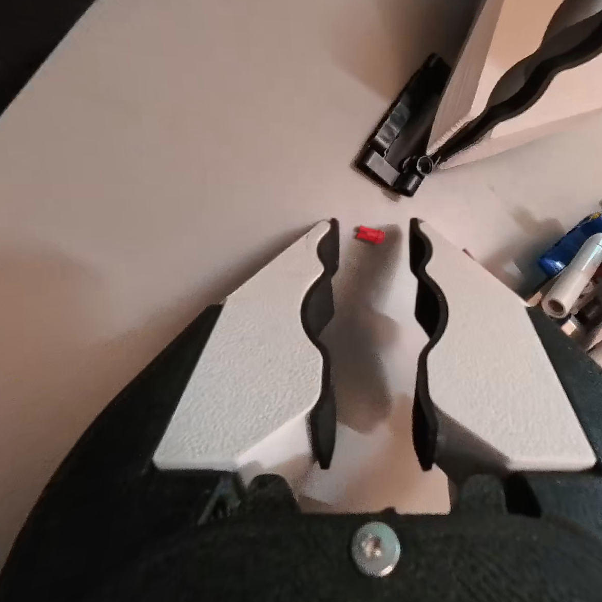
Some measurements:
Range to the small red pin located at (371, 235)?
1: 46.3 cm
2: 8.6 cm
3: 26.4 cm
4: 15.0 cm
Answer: 4
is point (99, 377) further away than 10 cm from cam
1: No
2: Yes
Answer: 2
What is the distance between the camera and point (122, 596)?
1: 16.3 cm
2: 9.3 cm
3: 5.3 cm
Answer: 3
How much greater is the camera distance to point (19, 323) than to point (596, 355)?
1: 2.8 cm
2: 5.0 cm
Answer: 1
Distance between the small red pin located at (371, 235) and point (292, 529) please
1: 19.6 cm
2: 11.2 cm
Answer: 2
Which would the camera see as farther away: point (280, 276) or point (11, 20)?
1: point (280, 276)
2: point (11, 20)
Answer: 2
